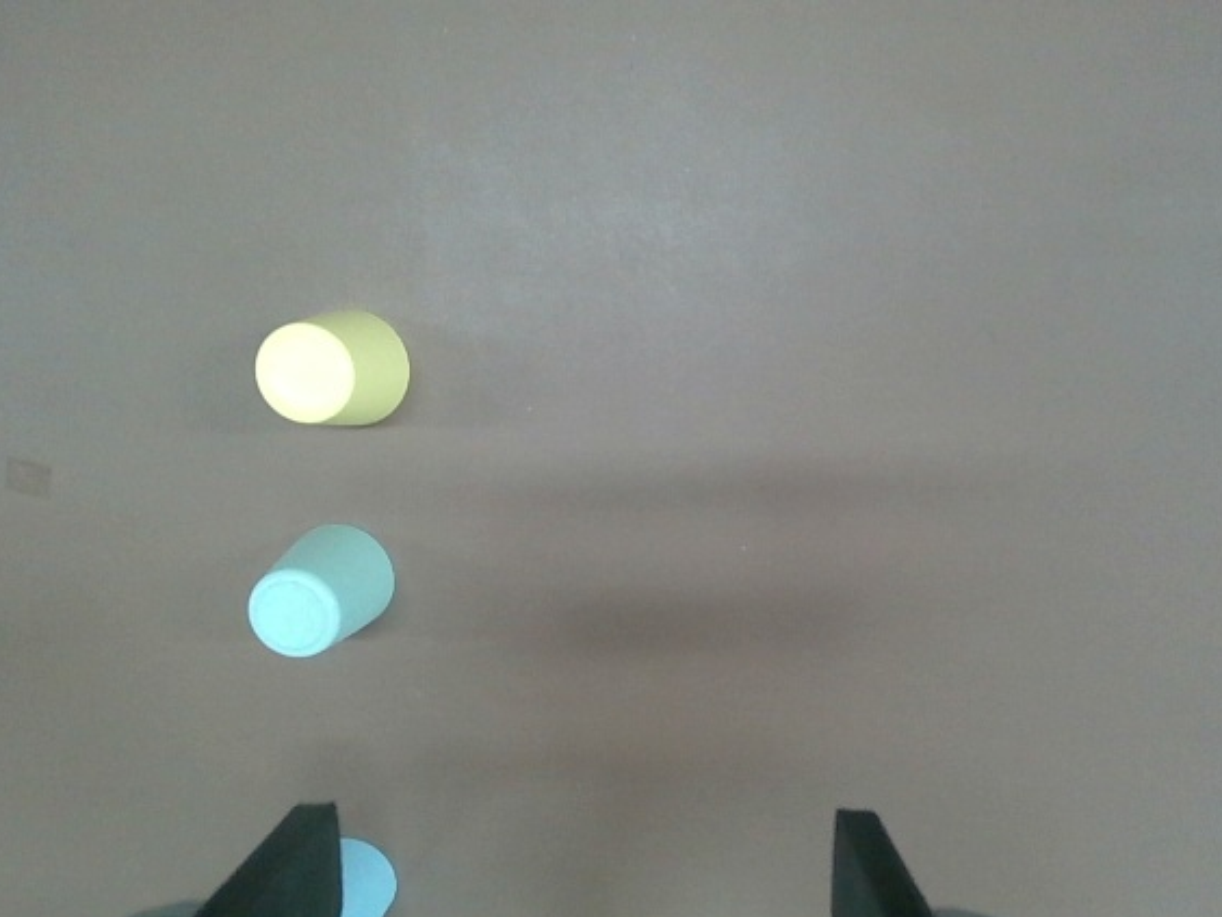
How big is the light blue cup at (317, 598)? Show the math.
Real size ≈ 9.9 cm
Edges: (270, 646), (375, 540)
Size in pixels = sqrt((375 - 270)^2 + (646 - 540)^2) = 149 px
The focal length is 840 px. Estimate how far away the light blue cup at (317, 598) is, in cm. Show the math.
Depth = focal length * real size / size in pixels = 840 * 9.9 / 149 = 55.8 cm
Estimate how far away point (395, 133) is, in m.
0.521
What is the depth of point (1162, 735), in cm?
61.4
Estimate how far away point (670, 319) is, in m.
0.547
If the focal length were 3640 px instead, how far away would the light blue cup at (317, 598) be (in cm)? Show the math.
Depth = focal length * real size / size in pixels = 3640 * 9.9 / 149 = 241.9 cm
